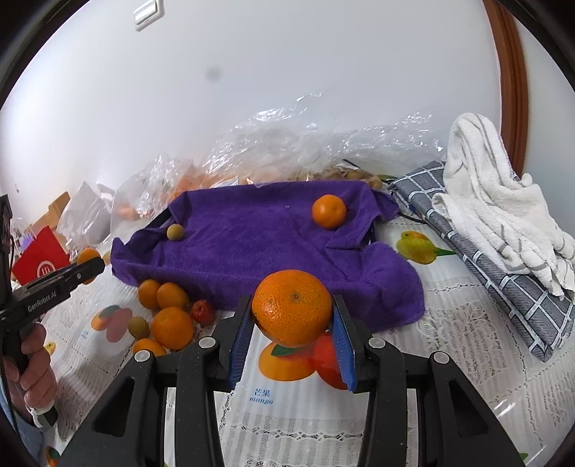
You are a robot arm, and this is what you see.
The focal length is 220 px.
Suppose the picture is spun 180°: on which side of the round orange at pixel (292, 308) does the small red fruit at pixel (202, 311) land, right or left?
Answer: right
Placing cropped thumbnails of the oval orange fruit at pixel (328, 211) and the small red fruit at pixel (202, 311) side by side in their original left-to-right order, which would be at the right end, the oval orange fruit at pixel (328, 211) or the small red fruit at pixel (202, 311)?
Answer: the oval orange fruit
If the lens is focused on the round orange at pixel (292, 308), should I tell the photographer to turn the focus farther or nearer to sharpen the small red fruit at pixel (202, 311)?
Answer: farther
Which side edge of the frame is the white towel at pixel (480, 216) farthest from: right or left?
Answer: left
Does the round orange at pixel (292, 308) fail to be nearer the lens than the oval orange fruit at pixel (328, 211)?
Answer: no
